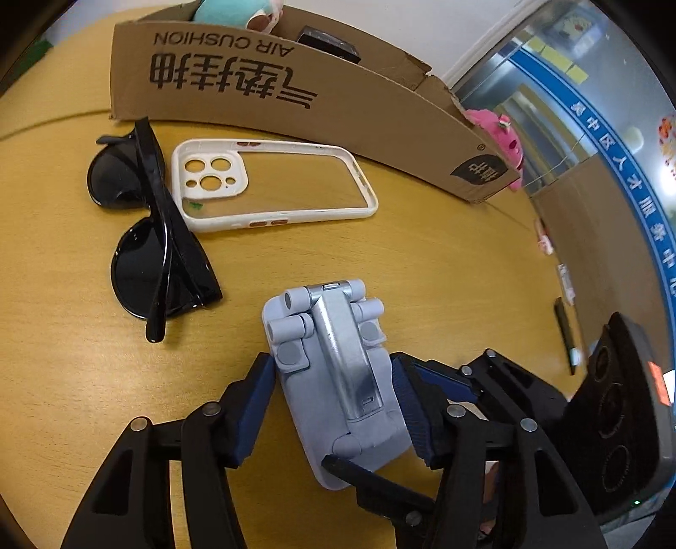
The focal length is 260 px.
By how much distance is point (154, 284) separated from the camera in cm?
11.0

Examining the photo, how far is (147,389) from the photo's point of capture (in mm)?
93

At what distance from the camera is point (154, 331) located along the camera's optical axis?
9.1cm

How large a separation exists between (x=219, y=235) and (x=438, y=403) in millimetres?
139

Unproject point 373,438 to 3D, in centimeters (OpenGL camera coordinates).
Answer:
(1.9, -7.2, -11.2)

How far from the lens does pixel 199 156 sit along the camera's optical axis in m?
0.147

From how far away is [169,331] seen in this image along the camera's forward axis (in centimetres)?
10.9

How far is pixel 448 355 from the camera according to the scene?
0.189 meters

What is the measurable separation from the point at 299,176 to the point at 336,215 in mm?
44

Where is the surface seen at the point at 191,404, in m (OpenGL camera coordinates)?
(-0.068, -0.054, -0.101)

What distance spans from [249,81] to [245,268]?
0.136 meters

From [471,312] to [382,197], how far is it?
0.447ft

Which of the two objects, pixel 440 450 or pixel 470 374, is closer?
pixel 440 450

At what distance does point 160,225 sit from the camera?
111mm

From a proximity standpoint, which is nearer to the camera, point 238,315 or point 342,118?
point 238,315

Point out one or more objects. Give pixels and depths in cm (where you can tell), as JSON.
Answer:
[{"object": "tabletop", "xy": [63, 380]}, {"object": "plush toy", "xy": [236, 12]}, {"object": "case", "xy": [270, 186], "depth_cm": 16.7}, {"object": "box", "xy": [296, 92], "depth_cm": 14.9}, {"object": "sunglasses", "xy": [156, 236], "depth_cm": 11.6}, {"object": "stand", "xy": [334, 380], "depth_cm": 11.9}]

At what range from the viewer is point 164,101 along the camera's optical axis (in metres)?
0.123
